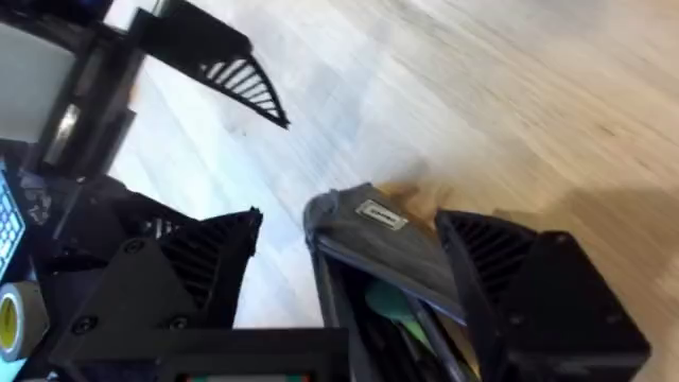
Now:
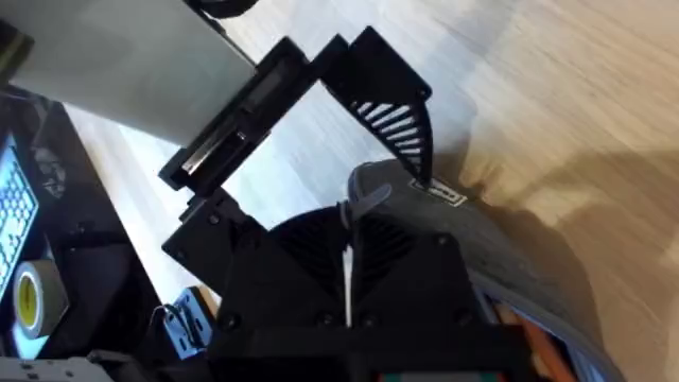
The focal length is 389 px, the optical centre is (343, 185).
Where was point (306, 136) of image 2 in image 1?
[281, 161]
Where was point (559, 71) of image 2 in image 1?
[499, 105]
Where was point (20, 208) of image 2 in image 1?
[7, 230]
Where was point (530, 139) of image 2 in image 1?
[476, 164]
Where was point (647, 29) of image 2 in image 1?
[568, 70]
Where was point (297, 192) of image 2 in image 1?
[273, 213]
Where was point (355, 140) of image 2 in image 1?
[326, 165]
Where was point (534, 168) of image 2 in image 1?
[479, 189]
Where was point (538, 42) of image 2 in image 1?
[481, 80]
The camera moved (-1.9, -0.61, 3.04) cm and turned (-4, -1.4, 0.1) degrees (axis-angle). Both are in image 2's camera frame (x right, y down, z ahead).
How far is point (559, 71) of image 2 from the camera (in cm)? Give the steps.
Match in image 1: (499, 105)
Lens distortion: small
Corrected for the turn = (499, 105) rotated by (4, 1.4, -0.1) degrees = (513, 75)
Shift in x = 513 - 559 = -46 px
Pixels from centre = 513 - 343 = 170 px
Depth = (focal length * move right - pixels from centre * move ahead) / shift = (389 * (-1.9) - 170 * 3.04) / (-46) = (-739.1 - 516.8) / (-46) = -1255.9 / (-46) = 27.3 cm
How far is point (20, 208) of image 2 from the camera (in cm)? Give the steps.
Match in image 1: (7, 230)
Lens distortion: small
Corrected for the turn = (7, 230) rotated by (4, 1.4, -0.1) degrees = (25, 203)
Shift in x = 25 - 20 = 5 px, too small to triangulate
Estimated depth ~ 58.6 cm
